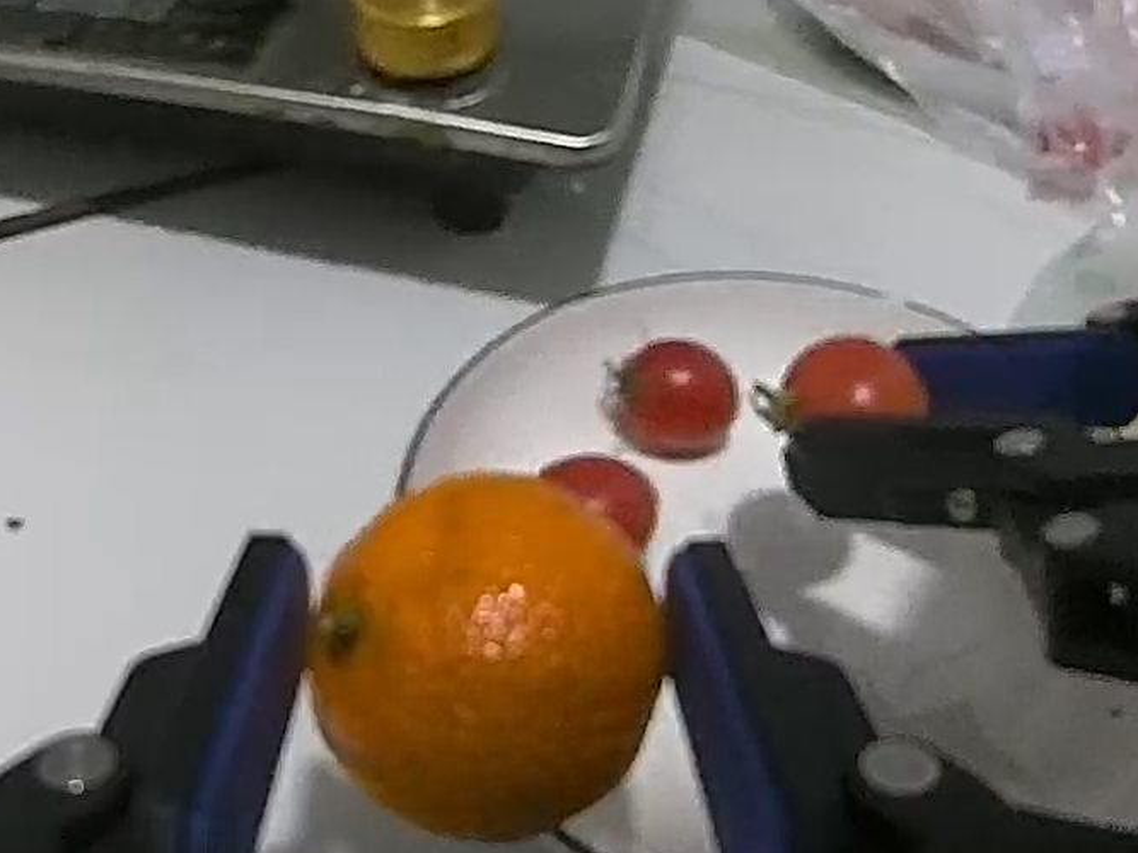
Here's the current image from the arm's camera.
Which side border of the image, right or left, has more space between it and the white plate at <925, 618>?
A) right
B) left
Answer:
B
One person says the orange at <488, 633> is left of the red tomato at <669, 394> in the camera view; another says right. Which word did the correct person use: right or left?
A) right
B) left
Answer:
B
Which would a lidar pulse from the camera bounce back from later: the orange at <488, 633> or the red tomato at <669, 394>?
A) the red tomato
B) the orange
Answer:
A
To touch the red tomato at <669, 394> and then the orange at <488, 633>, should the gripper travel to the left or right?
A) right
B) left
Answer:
B
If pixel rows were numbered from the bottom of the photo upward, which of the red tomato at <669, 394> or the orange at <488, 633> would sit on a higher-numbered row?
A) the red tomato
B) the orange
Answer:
A
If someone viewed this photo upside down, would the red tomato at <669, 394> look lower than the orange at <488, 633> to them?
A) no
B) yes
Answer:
B
